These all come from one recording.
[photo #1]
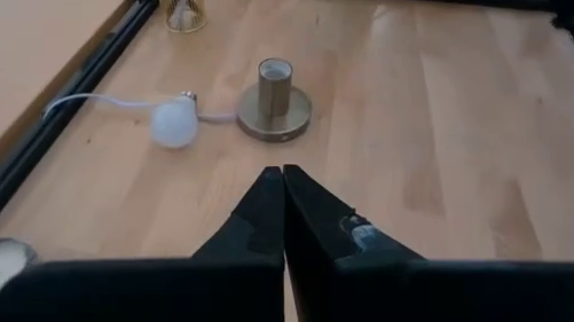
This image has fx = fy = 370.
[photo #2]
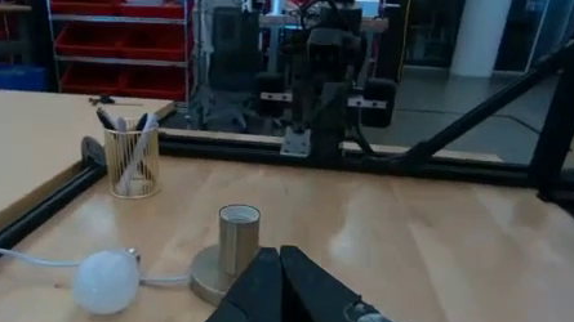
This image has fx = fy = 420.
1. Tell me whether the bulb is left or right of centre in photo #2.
left
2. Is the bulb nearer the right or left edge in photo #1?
left
